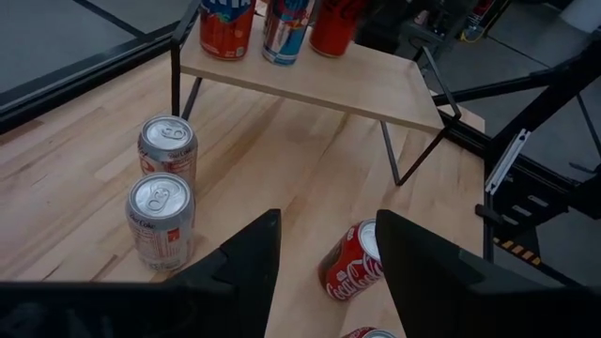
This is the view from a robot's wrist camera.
Please tell me the depth of point (x=102, y=176) as seen from the camera. A rough figure will do. Roughly 42 centimeters from the viewpoint.
Which lies at the greater depth: point (x=543, y=252) or point (x=557, y=81)? Point (x=543, y=252).
In terms of distance to the camera, which is greater: point (x=576, y=20) or point (x=527, y=200)? Point (x=576, y=20) lies farther out.
What's the distance to point (x=537, y=41) from the camera position? A rough figure will do. Point (x=537, y=41) sits about 397 centimeters away.
Taking depth into account, what's the distance between point (x=576, y=20) and point (x=527, y=200)? A rough figure will do. Looks like 509 centimeters.
Length of the straight line joining point (x=537, y=41) and point (x=102, y=176)? A rough figure will do. 519 centimeters or so.
How far is point (x=104, y=276) from where the picture was taken? A rough figure will do. Roughly 34 centimeters.
Find the distance between point (x=557, y=81) and point (x=104, y=276). A rough figure will do. Roughly 79 centimeters.
